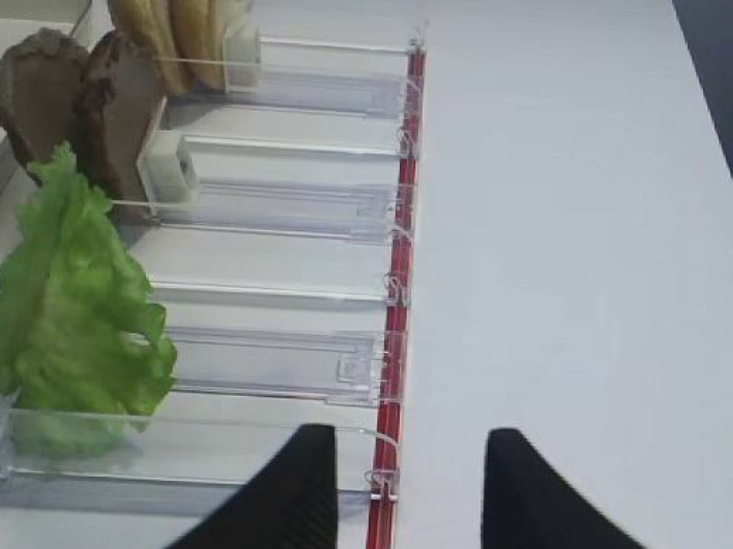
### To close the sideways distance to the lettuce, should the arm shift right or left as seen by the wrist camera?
left

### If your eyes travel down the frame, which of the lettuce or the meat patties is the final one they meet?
the lettuce

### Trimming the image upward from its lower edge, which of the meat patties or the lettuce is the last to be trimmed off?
the meat patties

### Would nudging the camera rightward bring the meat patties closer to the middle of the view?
no

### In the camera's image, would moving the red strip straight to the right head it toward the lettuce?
no

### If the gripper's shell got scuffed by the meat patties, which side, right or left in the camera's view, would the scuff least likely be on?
right

